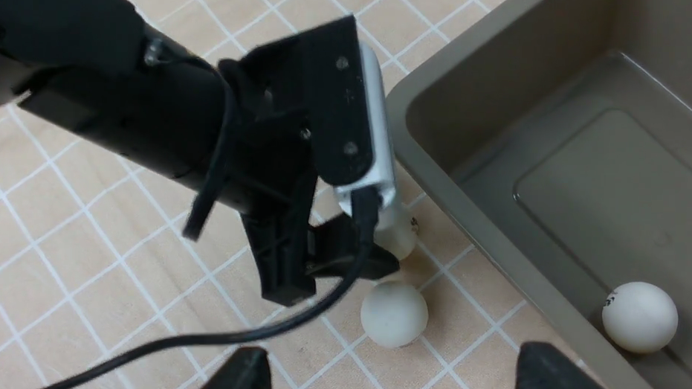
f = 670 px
Which is the closer of the two, the spot at pixel [153, 101] or the spot at pixel [476, 271]?
Answer:
the spot at pixel [153, 101]
Work out how far the spot at pixel [102, 303] is from the camera's viewpoint. Use m.
Answer:
0.441 m
Report the depth value at the spot at pixel [300, 234]. Use m.
Answer:
0.323 m
